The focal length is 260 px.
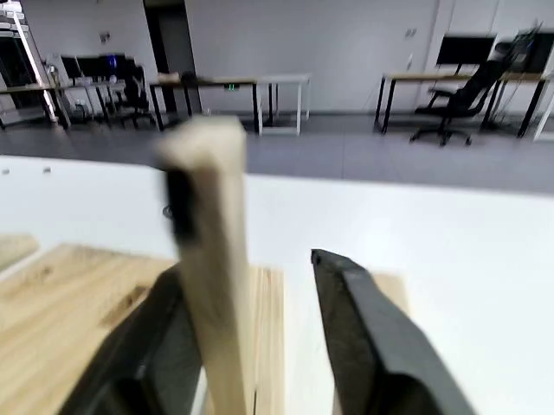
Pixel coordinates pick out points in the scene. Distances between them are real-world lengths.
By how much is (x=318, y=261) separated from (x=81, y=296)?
0.195 meters

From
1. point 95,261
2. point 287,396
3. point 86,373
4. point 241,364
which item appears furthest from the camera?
point 95,261

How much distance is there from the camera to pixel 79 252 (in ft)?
0.790

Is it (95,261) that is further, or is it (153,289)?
(95,261)

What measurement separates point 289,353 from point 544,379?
147mm

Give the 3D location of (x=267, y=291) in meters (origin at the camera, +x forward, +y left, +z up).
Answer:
(0.207, 0.006, -0.051)

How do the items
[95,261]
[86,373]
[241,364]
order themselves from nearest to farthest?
[86,373]
[241,364]
[95,261]

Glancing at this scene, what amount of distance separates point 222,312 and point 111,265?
7.81 inches

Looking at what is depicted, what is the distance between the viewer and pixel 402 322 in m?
0.061

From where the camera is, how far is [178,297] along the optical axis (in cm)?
6.5

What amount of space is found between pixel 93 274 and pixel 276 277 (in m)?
0.149

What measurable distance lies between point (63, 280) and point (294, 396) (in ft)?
0.655

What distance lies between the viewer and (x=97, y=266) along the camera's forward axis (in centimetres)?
22.2

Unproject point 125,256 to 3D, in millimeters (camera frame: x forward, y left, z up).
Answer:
(230, 130, -26)

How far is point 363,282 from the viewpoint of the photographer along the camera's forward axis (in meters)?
0.070

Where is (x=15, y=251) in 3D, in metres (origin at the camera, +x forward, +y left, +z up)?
(0.265, 0.265, -0.025)

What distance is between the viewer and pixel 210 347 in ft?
0.236

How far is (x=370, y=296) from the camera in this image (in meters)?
0.066

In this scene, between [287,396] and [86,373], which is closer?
[86,373]

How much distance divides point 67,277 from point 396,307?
0.824 feet

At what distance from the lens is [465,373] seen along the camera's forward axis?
0.505 ft

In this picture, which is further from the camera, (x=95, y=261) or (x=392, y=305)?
(x=95, y=261)

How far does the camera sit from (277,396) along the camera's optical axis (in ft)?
0.474
